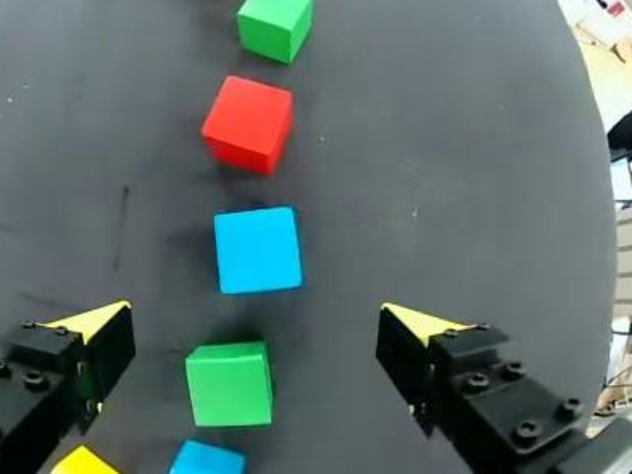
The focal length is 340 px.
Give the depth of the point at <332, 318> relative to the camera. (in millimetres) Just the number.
156
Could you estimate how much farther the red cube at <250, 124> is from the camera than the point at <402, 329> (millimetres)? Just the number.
29
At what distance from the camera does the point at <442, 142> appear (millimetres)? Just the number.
171
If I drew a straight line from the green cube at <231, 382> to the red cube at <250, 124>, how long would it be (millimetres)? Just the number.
103
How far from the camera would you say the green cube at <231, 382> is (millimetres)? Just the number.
121
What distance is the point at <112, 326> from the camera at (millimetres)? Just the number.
85
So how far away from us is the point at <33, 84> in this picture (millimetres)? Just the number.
145
